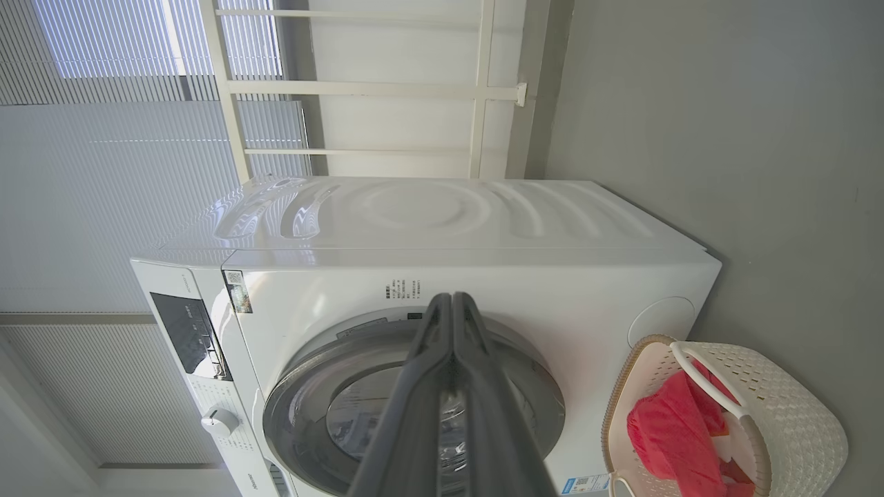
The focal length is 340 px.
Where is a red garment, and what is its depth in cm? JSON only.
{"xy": [673, 420], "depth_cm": 38.7}
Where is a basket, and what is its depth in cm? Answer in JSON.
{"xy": [793, 430], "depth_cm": 28.2}
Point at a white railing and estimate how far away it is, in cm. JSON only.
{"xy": [477, 92], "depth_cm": 103.5}
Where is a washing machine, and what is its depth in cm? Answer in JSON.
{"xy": [293, 284], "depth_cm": 41.7}
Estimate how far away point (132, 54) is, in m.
0.959
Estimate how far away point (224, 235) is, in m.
0.462
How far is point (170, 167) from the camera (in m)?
1.110
